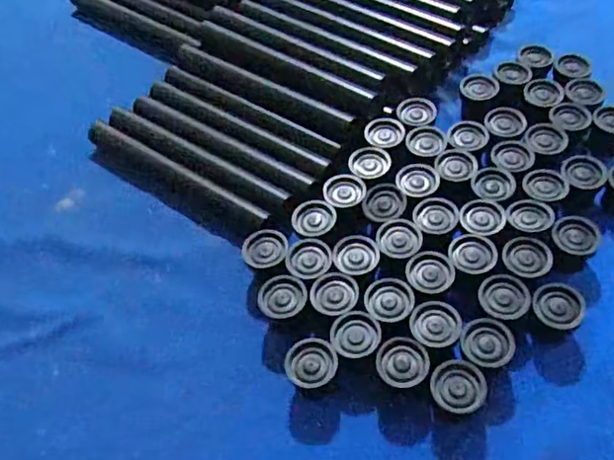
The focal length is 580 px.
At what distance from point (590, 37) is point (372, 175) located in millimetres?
292

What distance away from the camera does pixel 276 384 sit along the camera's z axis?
0.42 m

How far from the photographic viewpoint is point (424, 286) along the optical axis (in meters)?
0.42

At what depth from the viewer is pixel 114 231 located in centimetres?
51.5

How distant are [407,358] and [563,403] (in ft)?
0.37

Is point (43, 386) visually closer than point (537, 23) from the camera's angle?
Yes

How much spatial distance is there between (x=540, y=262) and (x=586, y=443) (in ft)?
0.41

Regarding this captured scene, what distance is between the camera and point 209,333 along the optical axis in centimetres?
44.5

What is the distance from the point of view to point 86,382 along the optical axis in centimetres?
43.6

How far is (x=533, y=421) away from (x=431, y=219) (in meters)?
0.16

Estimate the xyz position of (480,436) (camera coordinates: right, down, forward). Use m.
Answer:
(0.115, 0.138, 0.376)

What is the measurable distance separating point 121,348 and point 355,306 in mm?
184

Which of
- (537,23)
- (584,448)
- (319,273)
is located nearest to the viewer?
(584,448)

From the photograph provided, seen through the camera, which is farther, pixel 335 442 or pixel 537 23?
pixel 537 23

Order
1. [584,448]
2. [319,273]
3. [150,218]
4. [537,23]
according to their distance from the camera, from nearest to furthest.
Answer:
[584,448] < [319,273] < [150,218] < [537,23]

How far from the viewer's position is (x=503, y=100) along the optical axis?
51.1 cm

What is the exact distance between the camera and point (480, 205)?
0.45 meters

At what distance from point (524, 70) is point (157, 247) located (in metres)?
0.37

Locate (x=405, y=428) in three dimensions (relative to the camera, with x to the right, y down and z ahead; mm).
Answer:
(67, 135, 386)

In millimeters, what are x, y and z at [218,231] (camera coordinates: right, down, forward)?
(-74, 1, 489)

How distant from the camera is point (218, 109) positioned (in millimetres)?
561

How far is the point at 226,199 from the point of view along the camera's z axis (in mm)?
494

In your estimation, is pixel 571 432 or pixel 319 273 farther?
pixel 319 273
